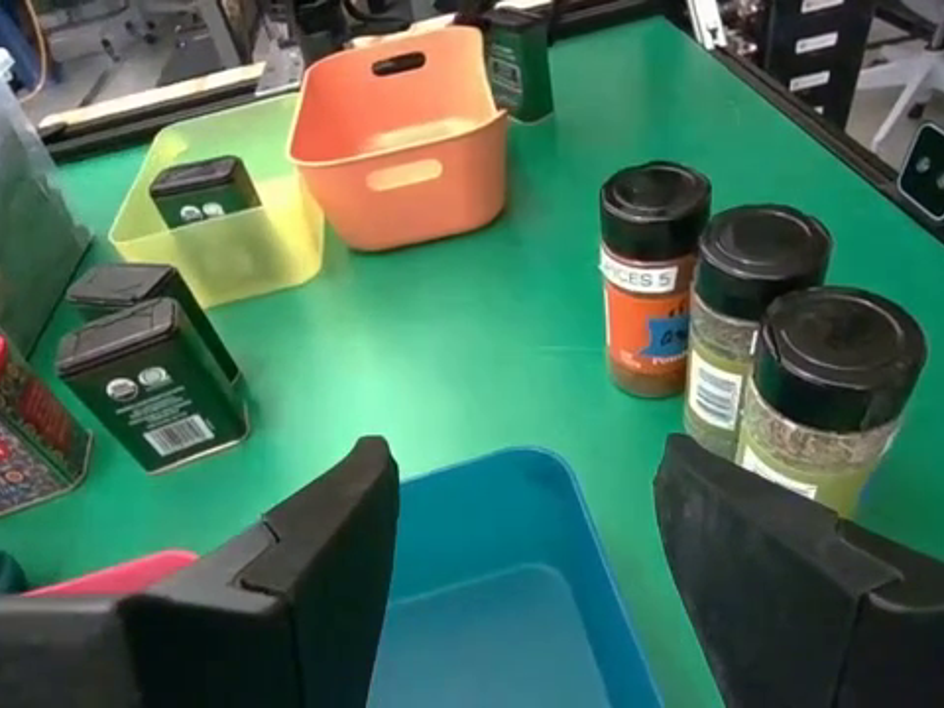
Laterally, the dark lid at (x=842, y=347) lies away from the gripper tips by 0.10 meters to the right.
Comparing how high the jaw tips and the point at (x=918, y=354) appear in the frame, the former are lower.
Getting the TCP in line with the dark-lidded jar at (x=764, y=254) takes 0.09 meters to the right and 0.02 meters up.
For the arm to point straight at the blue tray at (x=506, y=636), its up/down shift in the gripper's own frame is 0.13 meters down.
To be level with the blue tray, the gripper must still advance 0.10 meters.
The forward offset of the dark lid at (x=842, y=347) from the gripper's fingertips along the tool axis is 0.08 meters.
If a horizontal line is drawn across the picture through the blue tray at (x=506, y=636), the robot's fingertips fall above it.
